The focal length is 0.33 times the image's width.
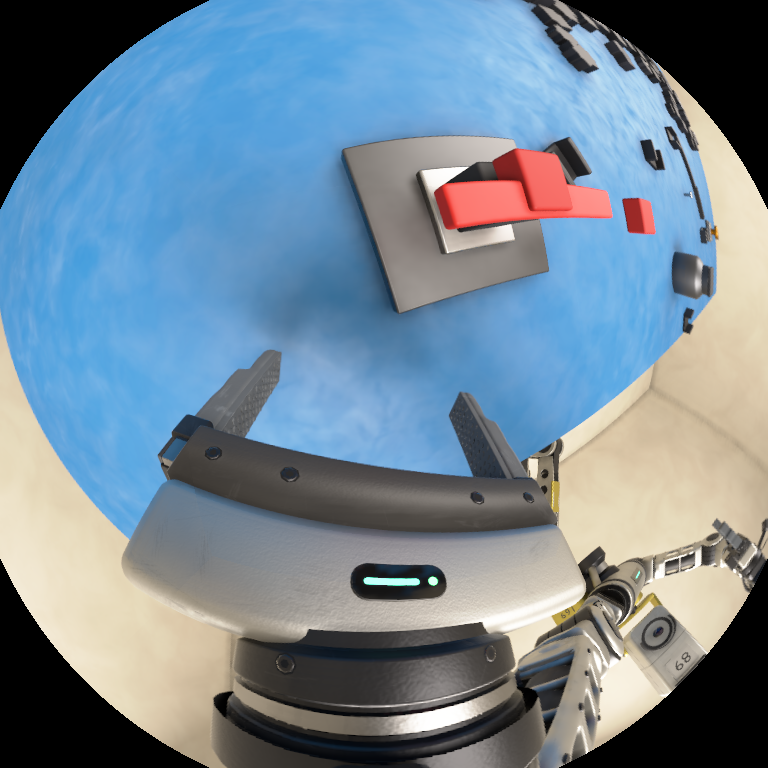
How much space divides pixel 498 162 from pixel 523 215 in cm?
3.0

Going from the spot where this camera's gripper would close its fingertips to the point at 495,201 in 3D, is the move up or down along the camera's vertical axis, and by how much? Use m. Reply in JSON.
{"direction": "up", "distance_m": 0.073}

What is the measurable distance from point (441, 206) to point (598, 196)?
0.344 feet

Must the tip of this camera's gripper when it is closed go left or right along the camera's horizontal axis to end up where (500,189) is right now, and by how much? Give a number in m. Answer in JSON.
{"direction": "right", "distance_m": 0.054}

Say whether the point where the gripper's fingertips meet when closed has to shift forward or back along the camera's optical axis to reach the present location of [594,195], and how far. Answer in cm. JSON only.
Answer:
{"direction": "back", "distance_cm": 7.6}

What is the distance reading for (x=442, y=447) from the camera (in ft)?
0.768

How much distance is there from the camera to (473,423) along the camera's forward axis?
13.1 cm

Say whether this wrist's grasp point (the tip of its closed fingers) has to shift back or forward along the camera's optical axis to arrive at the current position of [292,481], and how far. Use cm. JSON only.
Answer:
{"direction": "back", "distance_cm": 9.9}

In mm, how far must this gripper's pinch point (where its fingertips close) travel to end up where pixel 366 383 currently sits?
40

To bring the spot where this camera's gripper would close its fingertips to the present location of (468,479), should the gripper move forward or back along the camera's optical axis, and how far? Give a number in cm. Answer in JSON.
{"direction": "back", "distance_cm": 8.3}

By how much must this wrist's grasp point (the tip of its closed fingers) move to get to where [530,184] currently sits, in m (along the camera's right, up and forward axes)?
(0.069, 0.083, -0.083)

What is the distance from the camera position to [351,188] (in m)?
0.133

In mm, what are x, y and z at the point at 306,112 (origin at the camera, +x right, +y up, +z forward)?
(-55, 191, 98)

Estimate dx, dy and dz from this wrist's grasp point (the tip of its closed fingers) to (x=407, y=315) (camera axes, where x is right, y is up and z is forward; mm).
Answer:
(25, 50, 24)

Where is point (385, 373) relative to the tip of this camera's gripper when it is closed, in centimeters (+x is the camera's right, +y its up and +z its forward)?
(0.9, 0.9, 3.9)

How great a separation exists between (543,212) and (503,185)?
24 mm

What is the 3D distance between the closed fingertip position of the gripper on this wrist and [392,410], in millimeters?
59

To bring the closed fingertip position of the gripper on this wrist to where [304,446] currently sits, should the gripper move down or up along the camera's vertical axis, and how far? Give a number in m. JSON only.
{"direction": "down", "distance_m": 0.052}

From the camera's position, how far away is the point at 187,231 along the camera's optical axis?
11.7 centimetres

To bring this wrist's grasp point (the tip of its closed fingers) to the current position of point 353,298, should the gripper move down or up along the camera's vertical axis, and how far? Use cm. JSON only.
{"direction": "up", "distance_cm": 5.9}
